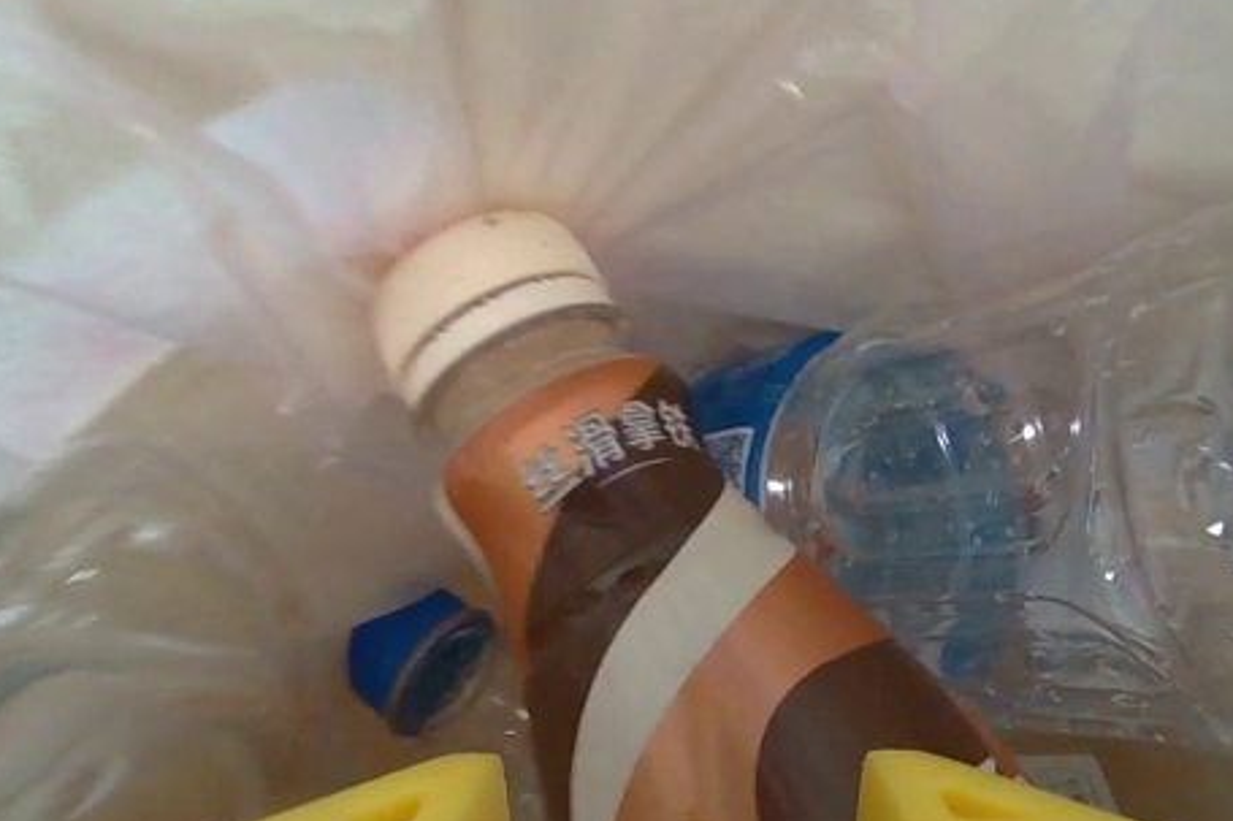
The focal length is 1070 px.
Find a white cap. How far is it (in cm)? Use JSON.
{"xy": [499, 269], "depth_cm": 13.0}
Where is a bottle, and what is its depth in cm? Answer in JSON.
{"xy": [711, 689], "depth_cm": 10.9}
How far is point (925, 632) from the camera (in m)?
0.147
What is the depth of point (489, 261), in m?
0.130
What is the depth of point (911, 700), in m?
0.109
